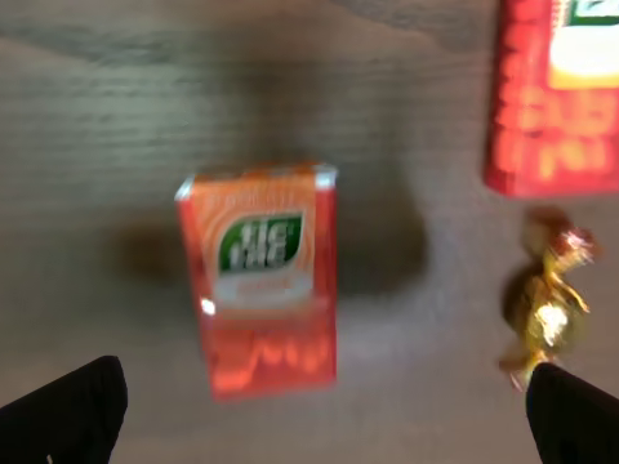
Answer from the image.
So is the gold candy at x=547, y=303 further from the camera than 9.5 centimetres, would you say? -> Yes
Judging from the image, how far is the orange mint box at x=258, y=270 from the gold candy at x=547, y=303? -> 9.4 centimetres
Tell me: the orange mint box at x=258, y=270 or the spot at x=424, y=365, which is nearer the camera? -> The orange mint box at x=258, y=270
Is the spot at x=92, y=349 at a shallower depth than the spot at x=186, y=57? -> No
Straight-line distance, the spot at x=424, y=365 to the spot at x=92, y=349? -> 10.5 centimetres
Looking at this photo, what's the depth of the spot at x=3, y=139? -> 10.1 centimetres
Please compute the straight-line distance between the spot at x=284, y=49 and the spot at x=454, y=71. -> 4.5 centimetres
